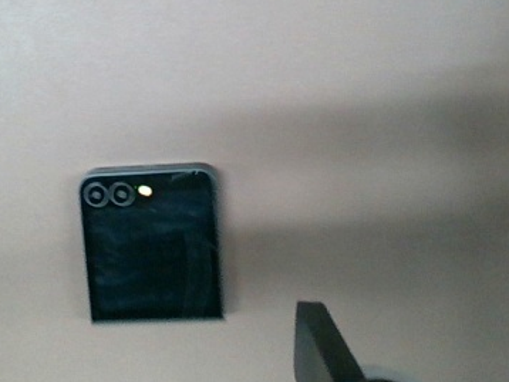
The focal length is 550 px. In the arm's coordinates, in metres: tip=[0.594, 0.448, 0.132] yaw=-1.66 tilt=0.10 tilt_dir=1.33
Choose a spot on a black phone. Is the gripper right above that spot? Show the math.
Black phone: at (151, 250)
Going straight down, the gripper lands at: (176, 207)
Gap right in the picture ≈ -0.013 m
Gap up in the picture ≈ -0.024 m
Picture right, in the arm's axes = (cos(yaw), sin(yaw)) = (cos(-1.66), sin(-1.66)) = (-0.089, -0.996)
Picture up, in the arm's axes = (-sin(yaw), cos(yaw)) = (0.996, -0.089)
Move = gap right * picture right + gap up * picture up = -0.013 * (-0.089, -0.996) + (-0.024) * (0.996, -0.089) = (-0.023, 0.015) m
Goal = tip + move = (0.594, 0.448) + (-0.023, 0.015) = (0.571, 0.463) m
Length of the move = sqrt((-0.023)^2 + 0.015^2) = 0.027 m
Lined up (within 0.02 m)? 0.027 >= 0.02, so no
